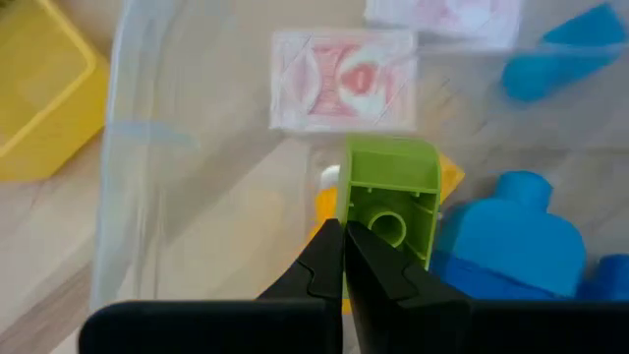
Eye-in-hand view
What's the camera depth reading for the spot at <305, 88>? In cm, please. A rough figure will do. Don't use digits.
twenty centimetres
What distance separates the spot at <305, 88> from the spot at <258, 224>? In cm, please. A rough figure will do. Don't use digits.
nine centimetres
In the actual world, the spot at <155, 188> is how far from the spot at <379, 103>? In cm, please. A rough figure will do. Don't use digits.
sixteen centimetres
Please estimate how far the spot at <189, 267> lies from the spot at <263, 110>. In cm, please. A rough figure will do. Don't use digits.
twelve centimetres
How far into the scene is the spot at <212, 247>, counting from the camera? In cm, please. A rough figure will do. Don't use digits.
twenty-two centimetres
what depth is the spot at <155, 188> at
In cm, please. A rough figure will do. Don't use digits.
twenty-two centimetres
